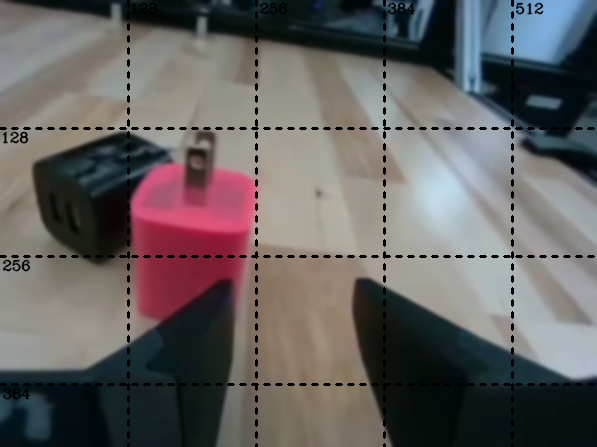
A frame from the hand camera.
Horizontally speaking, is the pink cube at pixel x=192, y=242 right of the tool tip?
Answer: No
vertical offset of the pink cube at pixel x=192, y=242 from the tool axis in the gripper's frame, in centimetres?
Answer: up: 1.6
